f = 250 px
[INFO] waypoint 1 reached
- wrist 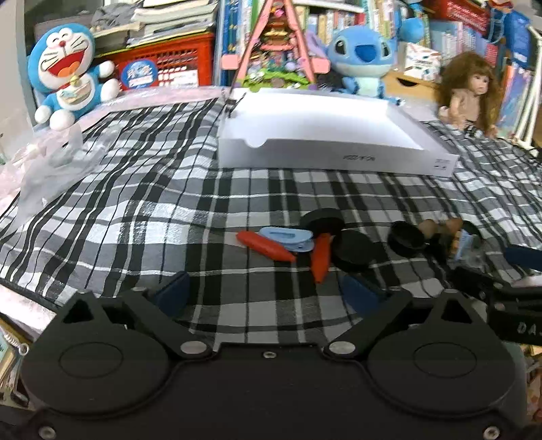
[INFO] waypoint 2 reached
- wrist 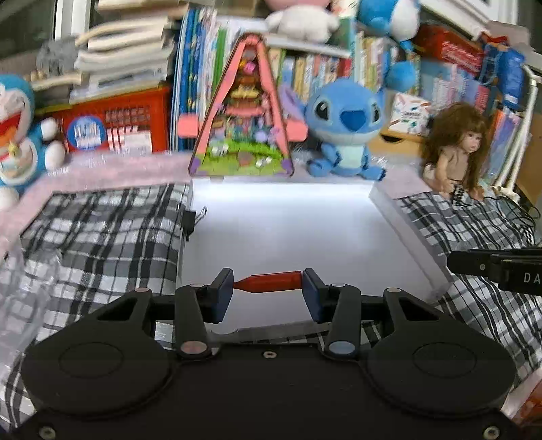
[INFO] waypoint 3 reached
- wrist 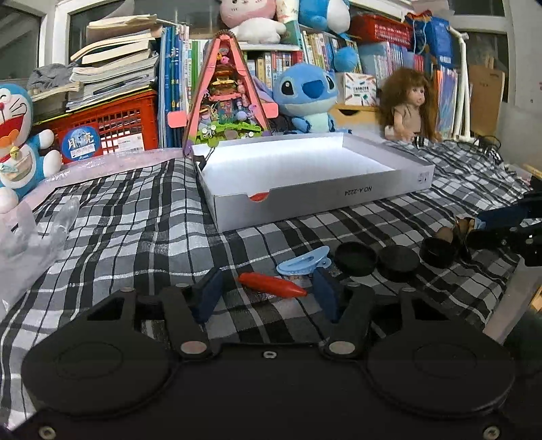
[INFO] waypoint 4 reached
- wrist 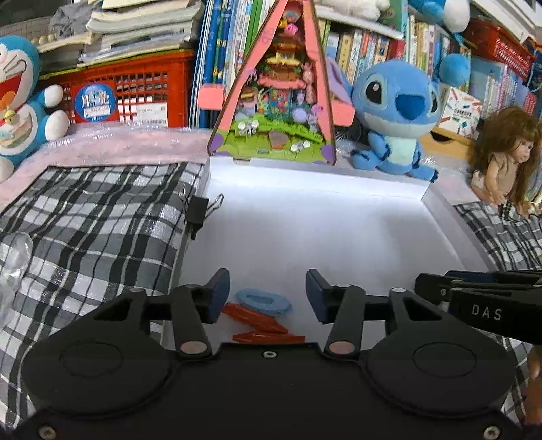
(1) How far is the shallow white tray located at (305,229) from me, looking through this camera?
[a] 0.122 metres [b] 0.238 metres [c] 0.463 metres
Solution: [b] 0.238 metres
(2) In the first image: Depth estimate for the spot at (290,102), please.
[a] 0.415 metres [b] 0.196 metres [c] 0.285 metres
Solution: [a] 0.415 metres
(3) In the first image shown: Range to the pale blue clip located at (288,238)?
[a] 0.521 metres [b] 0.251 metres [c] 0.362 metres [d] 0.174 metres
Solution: [d] 0.174 metres
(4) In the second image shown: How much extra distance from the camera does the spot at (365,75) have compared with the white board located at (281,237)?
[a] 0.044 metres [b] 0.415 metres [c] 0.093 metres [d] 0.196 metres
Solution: [d] 0.196 metres
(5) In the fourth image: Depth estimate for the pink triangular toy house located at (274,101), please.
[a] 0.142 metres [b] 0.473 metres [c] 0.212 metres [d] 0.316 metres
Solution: [d] 0.316 metres
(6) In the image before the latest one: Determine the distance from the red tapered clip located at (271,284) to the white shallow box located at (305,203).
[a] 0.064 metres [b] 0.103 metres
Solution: [b] 0.103 metres
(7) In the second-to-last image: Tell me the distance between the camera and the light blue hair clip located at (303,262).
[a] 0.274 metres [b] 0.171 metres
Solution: [b] 0.171 metres
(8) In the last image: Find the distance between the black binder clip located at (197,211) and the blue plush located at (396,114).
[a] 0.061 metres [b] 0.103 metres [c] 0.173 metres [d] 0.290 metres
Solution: [d] 0.290 metres
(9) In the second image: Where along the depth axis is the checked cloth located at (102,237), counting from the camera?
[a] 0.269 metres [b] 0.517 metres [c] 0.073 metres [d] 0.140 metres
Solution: [a] 0.269 metres
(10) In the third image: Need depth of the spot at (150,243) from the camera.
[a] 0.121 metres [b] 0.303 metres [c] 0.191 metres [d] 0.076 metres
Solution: [c] 0.191 metres
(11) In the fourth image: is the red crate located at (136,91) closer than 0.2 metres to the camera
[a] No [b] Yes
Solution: [a] No
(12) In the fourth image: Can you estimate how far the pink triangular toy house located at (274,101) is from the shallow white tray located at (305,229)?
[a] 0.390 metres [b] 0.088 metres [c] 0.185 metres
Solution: [c] 0.185 metres
